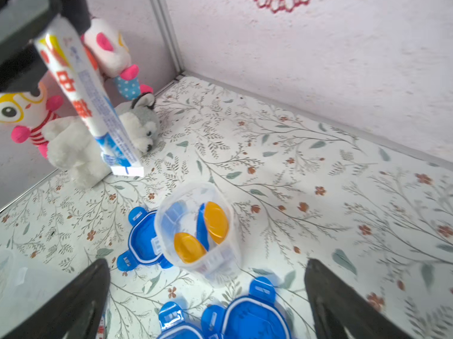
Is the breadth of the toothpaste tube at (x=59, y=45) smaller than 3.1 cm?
Yes
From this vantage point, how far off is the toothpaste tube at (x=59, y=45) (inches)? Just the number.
4
